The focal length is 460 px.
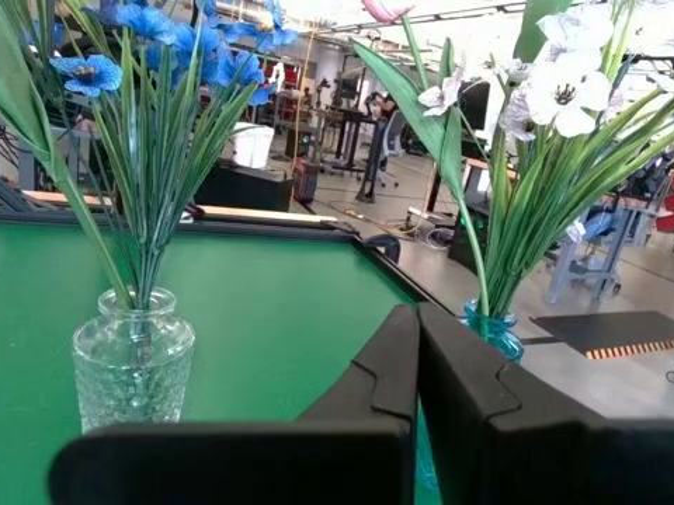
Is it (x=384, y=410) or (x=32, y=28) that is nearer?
(x=384, y=410)

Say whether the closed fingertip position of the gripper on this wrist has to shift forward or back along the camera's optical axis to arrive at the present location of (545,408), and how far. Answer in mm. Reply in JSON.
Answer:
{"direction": "back", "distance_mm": 50}

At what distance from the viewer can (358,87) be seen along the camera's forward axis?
467.4cm

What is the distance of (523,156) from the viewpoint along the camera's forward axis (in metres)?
0.254

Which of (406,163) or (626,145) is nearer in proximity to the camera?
(626,145)

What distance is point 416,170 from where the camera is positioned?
506.1cm

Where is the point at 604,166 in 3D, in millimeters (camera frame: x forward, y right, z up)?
(239, 147, 47)

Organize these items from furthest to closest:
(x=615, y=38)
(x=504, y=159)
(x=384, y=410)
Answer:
1. (x=504, y=159)
2. (x=615, y=38)
3. (x=384, y=410)

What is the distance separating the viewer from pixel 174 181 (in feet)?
0.956

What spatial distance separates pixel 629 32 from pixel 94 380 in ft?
1.148

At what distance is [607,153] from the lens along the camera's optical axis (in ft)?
0.800

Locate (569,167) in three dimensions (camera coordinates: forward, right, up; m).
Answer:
(0.241, 0.128, 0.047)

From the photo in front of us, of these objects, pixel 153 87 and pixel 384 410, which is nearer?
pixel 384 410

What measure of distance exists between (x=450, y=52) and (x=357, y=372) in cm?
25.6

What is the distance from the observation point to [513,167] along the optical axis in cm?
27.1

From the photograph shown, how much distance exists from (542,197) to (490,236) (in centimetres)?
4.1

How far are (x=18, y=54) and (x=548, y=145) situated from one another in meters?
0.277

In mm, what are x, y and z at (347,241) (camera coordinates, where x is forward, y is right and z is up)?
(901, 22, 21)

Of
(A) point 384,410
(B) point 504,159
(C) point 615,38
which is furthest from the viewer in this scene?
(B) point 504,159

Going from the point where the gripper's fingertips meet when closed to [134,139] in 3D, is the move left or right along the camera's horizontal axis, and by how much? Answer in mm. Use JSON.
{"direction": "left", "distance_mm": 136}

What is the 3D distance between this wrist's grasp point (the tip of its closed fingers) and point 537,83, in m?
0.163

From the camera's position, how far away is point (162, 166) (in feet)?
0.928

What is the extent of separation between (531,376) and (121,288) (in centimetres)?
26.6

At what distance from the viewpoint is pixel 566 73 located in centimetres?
20.5

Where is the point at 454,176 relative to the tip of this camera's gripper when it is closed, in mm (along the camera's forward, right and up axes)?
(174, 57, 66)

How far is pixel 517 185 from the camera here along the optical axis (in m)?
0.262
